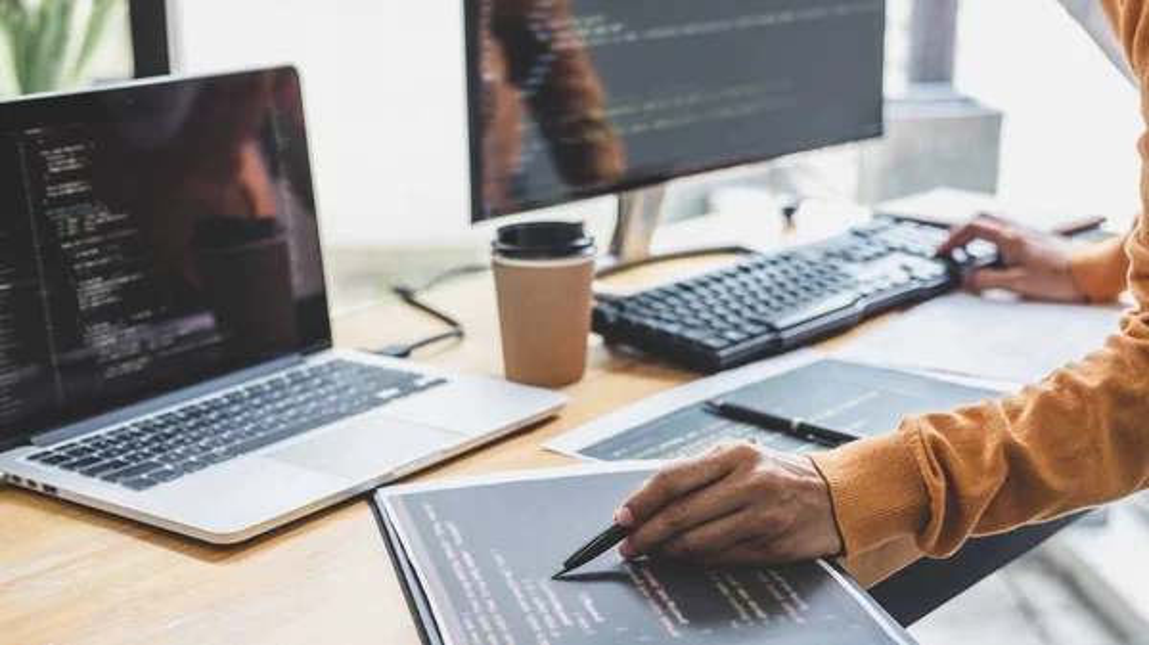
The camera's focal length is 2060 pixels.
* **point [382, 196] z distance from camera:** 2.0m
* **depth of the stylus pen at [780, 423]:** 1.4m
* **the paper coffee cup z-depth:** 1.5m
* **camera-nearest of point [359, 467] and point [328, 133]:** point [359, 467]
